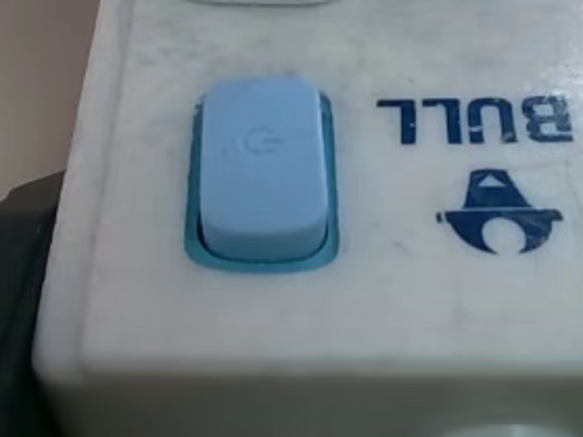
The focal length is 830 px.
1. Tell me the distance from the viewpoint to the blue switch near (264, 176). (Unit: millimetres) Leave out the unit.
73
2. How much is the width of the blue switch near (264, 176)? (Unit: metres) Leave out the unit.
0.011
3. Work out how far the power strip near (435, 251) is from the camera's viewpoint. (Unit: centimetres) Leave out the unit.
7.1
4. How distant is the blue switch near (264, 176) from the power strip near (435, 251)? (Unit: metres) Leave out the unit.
0.016
